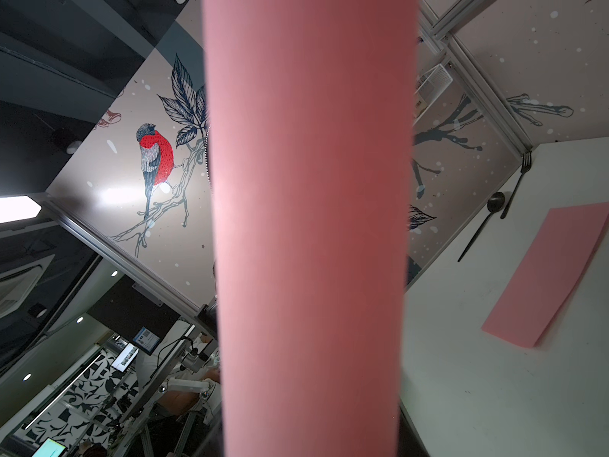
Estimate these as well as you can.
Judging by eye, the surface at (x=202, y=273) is 781 millimetres from the camera.
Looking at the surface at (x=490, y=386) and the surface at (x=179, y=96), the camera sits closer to the surface at (x=490, y=386).
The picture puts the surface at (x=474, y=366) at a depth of 475 millimetres.
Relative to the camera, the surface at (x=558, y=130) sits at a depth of 666 millimetres.
